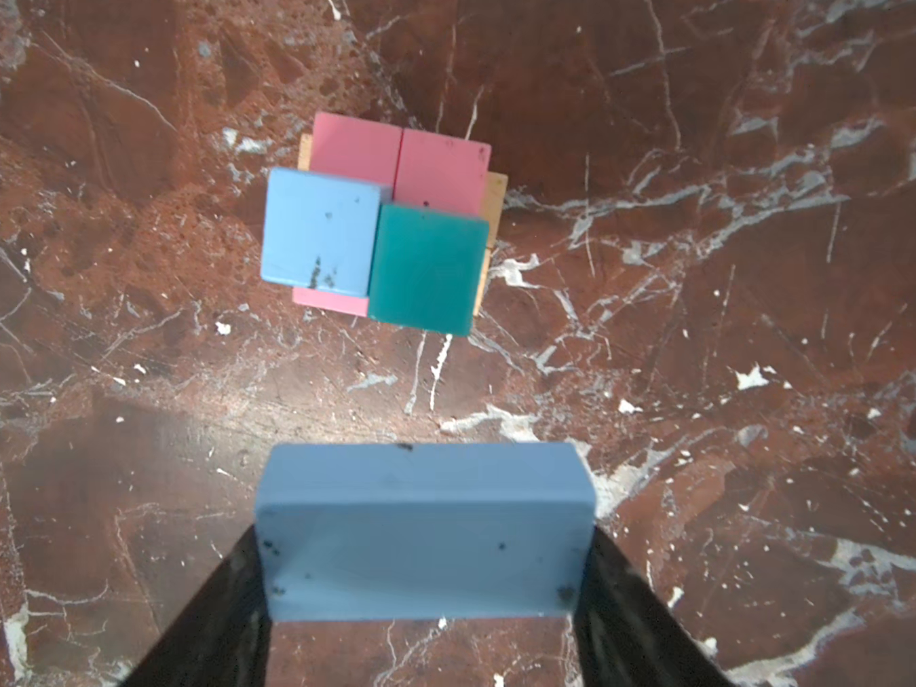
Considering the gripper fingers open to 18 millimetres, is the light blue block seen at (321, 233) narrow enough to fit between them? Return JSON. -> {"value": false}
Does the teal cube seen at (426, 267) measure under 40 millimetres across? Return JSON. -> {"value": true}
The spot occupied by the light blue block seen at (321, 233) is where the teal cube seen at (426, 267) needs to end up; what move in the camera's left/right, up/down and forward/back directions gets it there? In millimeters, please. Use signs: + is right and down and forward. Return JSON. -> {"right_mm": -28, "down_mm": -8, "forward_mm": -1}
